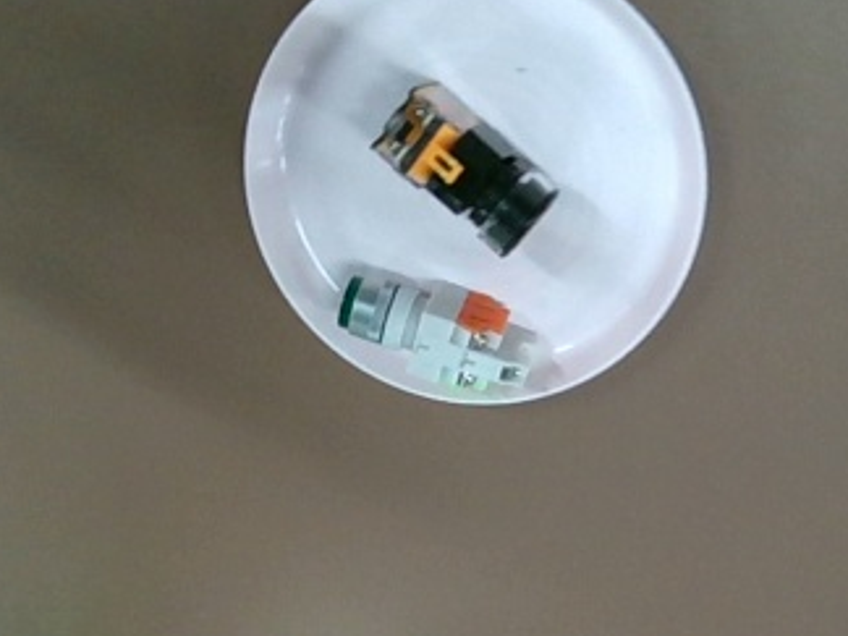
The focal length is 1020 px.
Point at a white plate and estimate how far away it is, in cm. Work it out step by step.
Location: (307, 126)
Edge pixels: (307, 3), (642, 338)
Size in pixels = √((642 − 307)² + (338 − 3)²) = 474 px
True size ≈ 18.5 cm
Distance from the camera = focal length × true size / size in pixels = 1020 × 18.5 / 474 = 39.8 cm
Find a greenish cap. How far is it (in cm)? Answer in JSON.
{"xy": [433, 331], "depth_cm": 41.7}
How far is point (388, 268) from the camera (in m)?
0.435
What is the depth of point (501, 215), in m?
0.384
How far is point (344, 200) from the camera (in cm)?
42.3
